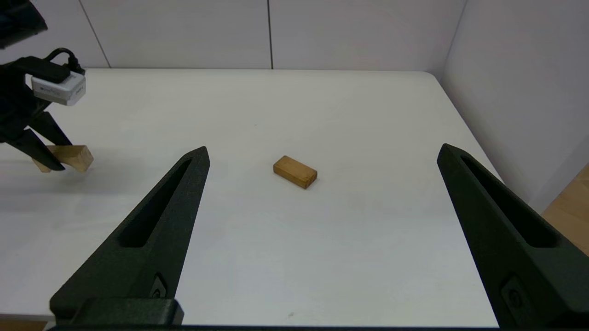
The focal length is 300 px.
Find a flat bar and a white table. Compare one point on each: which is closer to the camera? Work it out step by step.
Flat bar: pixel (295, 172), depth ~ 39.7 cm
White table: pixel (285, 258), depth ~ 31.5 cm
Depths: 31.5 < 39.7
Answer: white table
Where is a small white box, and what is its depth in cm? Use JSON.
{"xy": [59, 88], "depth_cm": 30.7}
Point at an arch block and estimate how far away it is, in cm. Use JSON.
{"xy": [73, 157], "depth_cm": 37.8}
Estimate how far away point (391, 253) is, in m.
0.317
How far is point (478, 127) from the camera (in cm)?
49.7
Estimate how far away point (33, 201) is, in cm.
38.1
